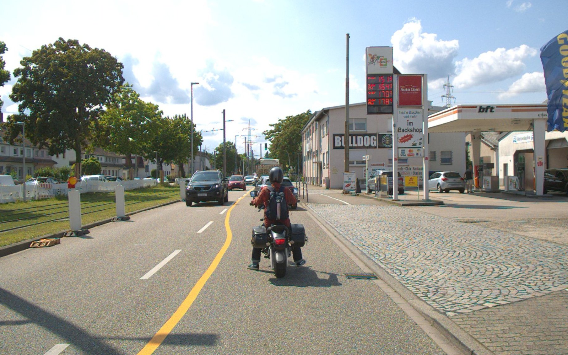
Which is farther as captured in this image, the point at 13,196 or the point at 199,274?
the point at 13,196

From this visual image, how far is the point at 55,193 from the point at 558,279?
34501 mm

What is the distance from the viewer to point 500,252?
30.0 ft

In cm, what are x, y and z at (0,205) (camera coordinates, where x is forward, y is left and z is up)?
(2707, 1514, -144)

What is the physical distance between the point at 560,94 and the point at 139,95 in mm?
52370

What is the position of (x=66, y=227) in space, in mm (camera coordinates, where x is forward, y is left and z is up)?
(14734, 6332, -1390)

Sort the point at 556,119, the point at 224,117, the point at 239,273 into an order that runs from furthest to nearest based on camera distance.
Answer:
the point at 224,117
the point at 556,119
the point at 239,273

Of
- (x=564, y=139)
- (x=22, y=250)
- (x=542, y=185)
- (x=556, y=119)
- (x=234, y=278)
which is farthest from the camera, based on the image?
(x=564, y=139)

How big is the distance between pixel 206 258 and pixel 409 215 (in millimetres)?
9866

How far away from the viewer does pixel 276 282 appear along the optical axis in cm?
729

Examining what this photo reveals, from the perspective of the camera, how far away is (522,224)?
1404cm

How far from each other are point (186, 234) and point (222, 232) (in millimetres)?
1013

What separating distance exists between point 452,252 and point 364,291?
129 inches

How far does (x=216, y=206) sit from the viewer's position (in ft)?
78.8

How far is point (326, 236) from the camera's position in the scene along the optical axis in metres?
12.9

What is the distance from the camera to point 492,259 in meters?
8.61

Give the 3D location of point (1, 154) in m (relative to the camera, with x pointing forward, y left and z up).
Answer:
(63.33, 35.32, 2.68)

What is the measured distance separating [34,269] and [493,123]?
30106mm

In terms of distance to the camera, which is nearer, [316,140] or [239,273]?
[239,273]

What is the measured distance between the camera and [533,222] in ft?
47.2

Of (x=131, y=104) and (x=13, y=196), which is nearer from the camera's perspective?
(x=13, y=196)

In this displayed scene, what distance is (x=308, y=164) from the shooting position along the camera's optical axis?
76.2m

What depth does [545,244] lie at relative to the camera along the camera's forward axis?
10062 mm
